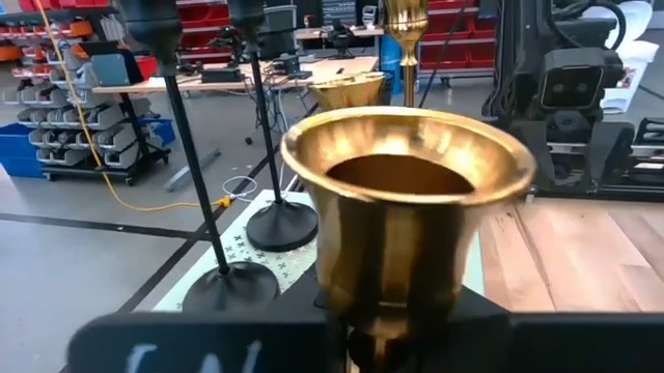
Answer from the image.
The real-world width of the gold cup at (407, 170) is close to 4 cm.
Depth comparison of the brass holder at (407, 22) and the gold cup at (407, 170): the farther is the brass holder.
